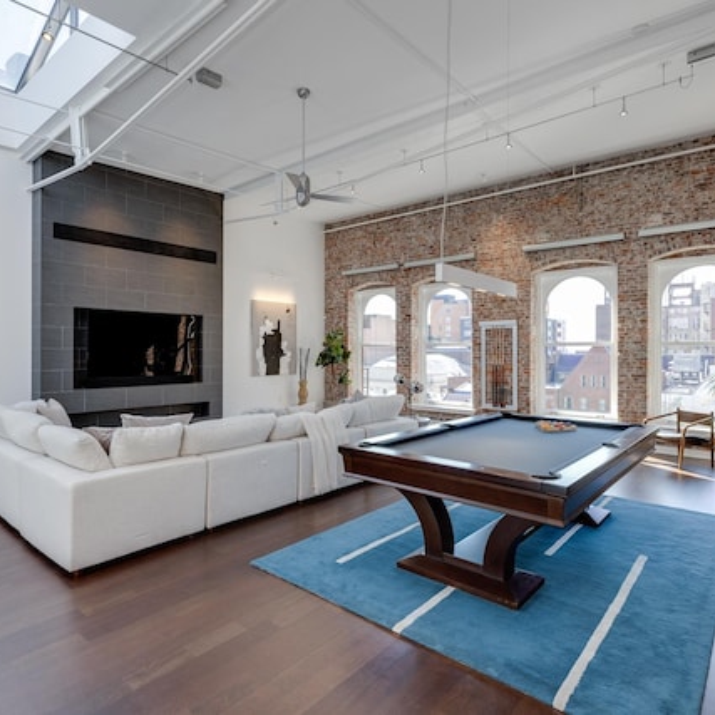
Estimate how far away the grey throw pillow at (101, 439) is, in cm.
356.8
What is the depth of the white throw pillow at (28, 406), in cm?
504.7
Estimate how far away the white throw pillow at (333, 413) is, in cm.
484.2
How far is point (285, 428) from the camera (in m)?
4.355
